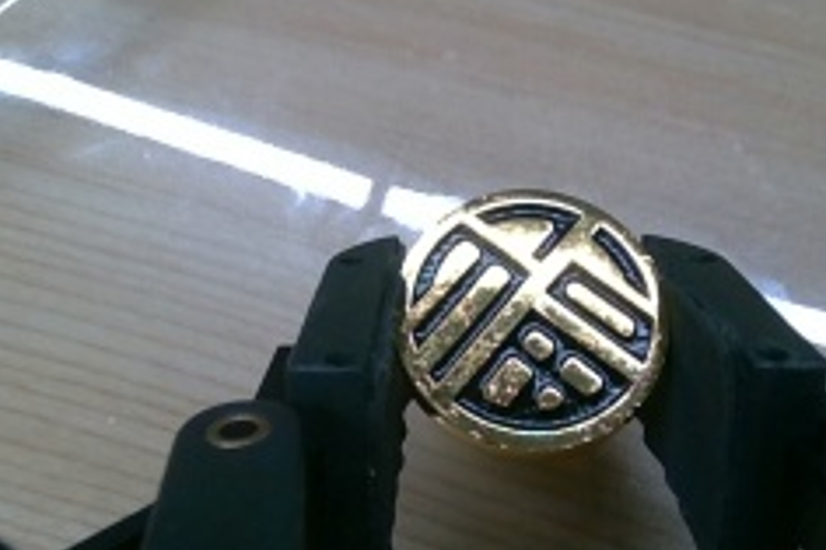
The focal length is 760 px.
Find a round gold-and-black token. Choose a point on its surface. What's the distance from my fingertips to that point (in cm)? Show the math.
Where the fingertips would meet: at (513, 300), depth ≈ 11.2 cm
Round gold-and-black token: at (537, 317), depth ≈ 8.9 cm
Ahead = object depth − fingertip depth = 8.9 − 11.2 = -2.3 cm
Right of the fingertips ≈ 0.1 cm
Down from the fingertips ≈ 0.0 cm
Distance = √(ahead² + right² + down²) = √((-2.3)² + 0.1² + 0.0²) = 2.3 cm
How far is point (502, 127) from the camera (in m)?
0.150
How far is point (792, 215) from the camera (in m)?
0.139
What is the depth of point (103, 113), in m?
0.155
